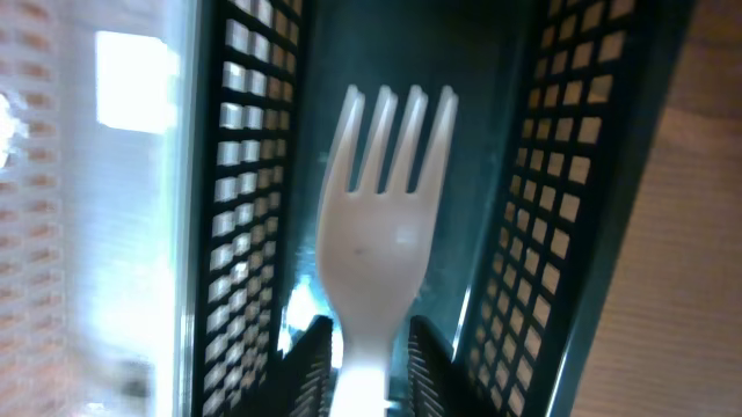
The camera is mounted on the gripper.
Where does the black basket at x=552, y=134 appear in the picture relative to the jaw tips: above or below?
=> Above.
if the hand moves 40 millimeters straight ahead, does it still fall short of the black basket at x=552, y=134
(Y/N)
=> Y.
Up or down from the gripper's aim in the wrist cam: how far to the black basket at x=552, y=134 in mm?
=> Up by 37 millimeters.
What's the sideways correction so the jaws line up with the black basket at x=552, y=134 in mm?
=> Right by 70 millimeters.
